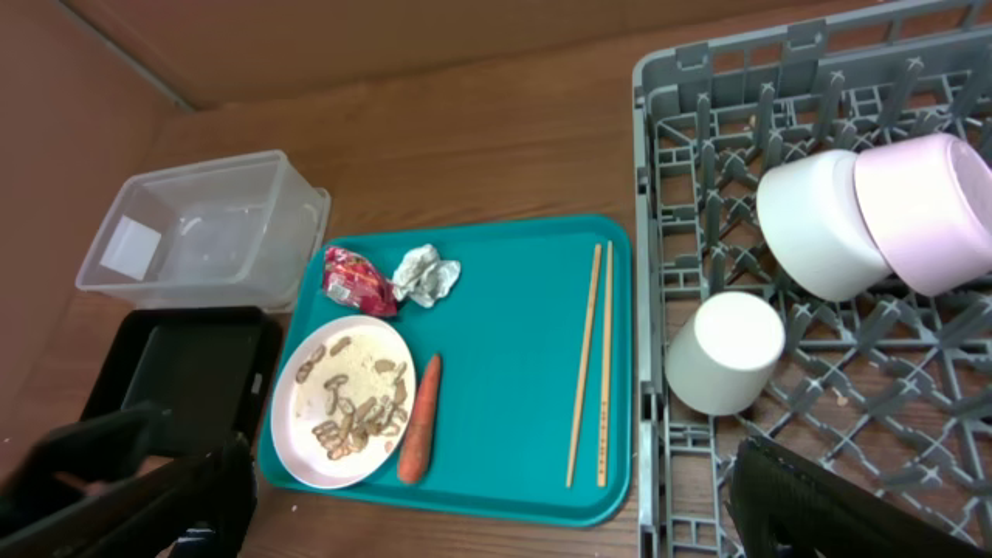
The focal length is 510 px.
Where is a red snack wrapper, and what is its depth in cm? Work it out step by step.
Pixel: (357, 285)
Opposite edges: (351, 306), (368, 263)
Size in the image = √((368 - 351)² + (306 - 263)²) = 46 px
True size ≈ 5.6 cm
Distance = focal length × true size / size in the image = 510 × 5.6 / 46 = 62.1 cm
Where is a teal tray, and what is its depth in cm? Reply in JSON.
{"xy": [501, 330], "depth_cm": 53.3}
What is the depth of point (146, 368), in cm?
70.6
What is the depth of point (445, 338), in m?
0.55
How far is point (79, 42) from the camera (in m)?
0.84
